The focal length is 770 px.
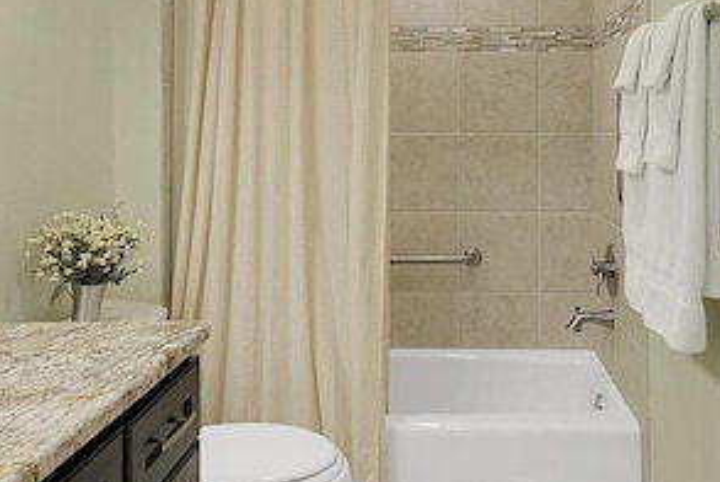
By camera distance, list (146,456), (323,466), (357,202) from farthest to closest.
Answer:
(357,202) > (323,466) > (146,456)

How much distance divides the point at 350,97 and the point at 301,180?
11.3 inches

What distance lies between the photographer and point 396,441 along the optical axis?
95.0 inches

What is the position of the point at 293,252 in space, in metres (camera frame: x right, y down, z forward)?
(-0.18, 0.02, 2.33)

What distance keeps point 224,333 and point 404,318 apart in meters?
0.96

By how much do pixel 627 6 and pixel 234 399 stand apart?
1.74 metres

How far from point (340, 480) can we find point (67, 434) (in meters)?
1.00

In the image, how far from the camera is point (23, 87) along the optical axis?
196cm

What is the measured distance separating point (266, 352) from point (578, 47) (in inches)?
65.3

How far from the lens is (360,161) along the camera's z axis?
2272mm

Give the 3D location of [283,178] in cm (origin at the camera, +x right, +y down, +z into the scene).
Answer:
(-22, -19, 234)

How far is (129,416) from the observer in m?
1.19

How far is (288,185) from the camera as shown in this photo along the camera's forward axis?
232 centimetres

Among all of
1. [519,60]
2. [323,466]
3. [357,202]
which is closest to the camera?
[323,466]

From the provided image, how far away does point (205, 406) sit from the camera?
2435 mm

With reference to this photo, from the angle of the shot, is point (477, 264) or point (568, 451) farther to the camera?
point (477, 264)

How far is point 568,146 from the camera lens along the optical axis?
9.74 feet

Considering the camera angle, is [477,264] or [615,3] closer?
[615,3]

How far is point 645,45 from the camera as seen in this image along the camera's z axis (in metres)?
1.71

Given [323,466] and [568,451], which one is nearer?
[323,466]

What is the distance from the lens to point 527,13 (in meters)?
2.93

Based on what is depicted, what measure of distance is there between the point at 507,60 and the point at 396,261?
914mm

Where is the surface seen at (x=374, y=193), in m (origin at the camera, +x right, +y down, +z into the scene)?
(0.05, -0.15, 2.31)
